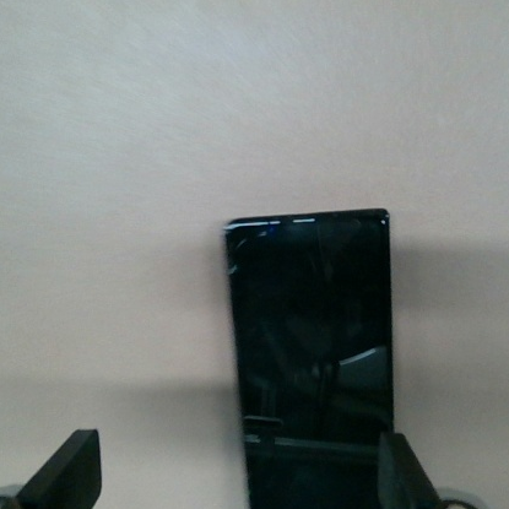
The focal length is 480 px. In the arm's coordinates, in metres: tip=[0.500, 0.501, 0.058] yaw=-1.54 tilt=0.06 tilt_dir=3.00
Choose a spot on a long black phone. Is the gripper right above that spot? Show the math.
Long black phone: pixel (313, 374)
Where the gripper would land: (251, 383)
Offset right in the picture ≈ 0.027 m
Offset up in the picture ≈ 0.004 m
Picture right, in the arm's axes = (cos(yaw), sin(yaw)) = (cos(-1.54), sin(-1.54)) = (0.031, -1.000)
Picture up, in the arm's axes = (-sin(yaw), cos(yaw)) = (1.000, 0.031)
Move = offset right * picture right + offset up * picture up = 0.027 * (0.031, -1.000) + 0.004 * (1.000, 0.031) = (0.005, -0.027) m
Goal = tip + move = (0.500, 0.501) + (0.005, -0.027) = (0.505, 0.474) m
Distance to move = sqrt(0.005^2 + (-0.027)^2) = 0.027 m
Lined up (within 0.02 m)? 0.027 >= 0.02, so no
